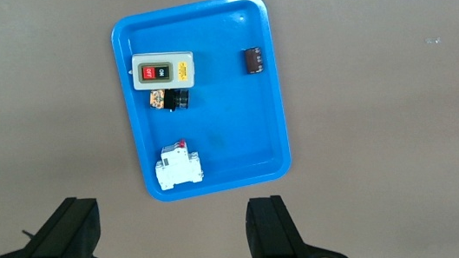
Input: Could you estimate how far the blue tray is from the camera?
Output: About 24.2 inches
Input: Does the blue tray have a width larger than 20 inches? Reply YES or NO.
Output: NO
